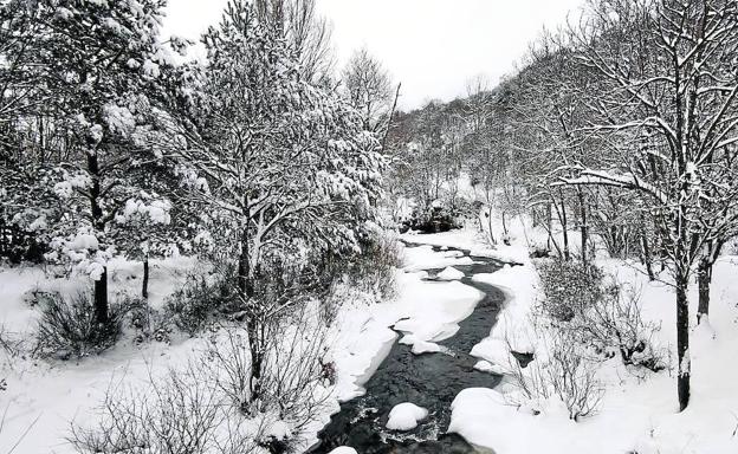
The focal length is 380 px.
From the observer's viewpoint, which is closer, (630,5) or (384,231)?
(630,5)

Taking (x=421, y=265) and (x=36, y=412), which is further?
(x=421, y=265)

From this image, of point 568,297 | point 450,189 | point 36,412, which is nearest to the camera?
point 36,412

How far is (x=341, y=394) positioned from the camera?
292 inches

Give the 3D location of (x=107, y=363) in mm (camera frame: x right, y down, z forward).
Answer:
(-4961, 2587, 7160)

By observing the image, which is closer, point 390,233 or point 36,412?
point 36,412

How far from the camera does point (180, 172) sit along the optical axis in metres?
7.67

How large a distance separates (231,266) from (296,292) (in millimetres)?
2037

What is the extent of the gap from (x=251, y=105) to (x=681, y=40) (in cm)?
907

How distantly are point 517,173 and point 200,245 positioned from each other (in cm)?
2519

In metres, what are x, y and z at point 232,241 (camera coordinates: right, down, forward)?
(-3.32, 0.36, 9.19)

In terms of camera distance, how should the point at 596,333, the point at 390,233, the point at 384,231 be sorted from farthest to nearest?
1. the point at 390,233
2. the point at 384,231
3. the point at 596,333

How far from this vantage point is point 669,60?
20.2ft

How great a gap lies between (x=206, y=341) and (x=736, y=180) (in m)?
9.48

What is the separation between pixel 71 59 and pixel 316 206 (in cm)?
535

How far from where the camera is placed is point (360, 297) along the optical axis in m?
12.6

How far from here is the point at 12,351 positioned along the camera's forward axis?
6477 millimetres

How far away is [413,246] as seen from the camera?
28.3 metres

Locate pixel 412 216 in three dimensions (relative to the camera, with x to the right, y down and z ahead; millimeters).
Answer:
(4185, -975, 36656)

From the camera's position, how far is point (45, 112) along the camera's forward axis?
6.59 meters

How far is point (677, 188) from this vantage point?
4.62m

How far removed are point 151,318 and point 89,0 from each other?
21.2ft

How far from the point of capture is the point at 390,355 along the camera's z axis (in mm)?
9414
